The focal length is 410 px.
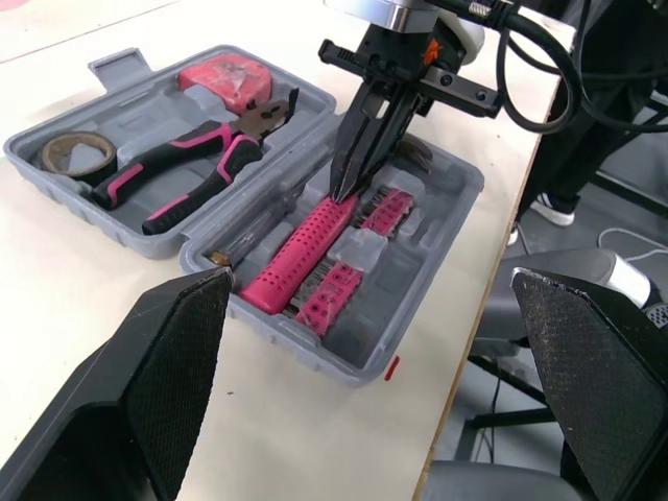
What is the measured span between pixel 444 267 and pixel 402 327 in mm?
72

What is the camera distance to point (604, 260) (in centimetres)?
36.2

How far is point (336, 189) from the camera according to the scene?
251mm

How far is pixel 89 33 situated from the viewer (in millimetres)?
348

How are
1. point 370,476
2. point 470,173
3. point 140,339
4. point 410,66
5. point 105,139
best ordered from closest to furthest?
point 140,339 < point 370,476 < point 410,66 < point 105,139 < point 470,173

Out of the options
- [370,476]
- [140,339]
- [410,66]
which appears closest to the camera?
[140,339]

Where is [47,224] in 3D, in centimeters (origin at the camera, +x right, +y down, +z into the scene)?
(-15.8, -1.3, 22.1)

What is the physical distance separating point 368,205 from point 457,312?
0.288 ft

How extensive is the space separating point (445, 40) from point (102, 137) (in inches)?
8.51

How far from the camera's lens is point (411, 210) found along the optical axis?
10.92 inches

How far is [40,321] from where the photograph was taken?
19.0 cm

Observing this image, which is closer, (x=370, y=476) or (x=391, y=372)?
(x=370, y=476)

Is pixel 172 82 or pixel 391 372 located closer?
pixel 391 372

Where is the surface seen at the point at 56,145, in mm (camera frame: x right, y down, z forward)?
(-172, -63, 248)

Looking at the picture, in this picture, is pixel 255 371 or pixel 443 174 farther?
pixel 443 174

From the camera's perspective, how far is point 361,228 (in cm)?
25.2

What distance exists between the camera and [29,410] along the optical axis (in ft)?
0.55

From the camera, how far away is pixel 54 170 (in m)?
0.24

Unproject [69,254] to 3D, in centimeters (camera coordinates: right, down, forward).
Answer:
(-14.1, 0.3, 21.3)

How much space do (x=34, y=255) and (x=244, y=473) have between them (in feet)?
0.50

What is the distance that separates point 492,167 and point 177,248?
26.3 cm

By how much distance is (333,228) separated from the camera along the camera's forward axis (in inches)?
9.53

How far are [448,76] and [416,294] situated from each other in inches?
4.60
